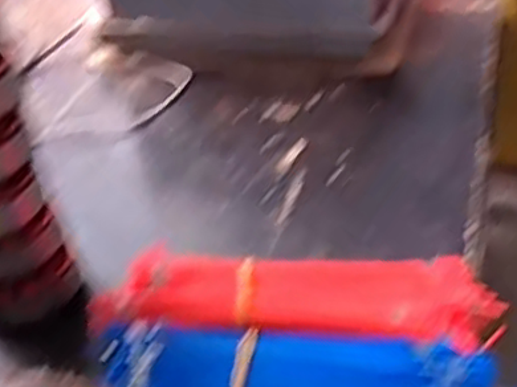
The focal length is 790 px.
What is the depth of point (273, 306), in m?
0.54
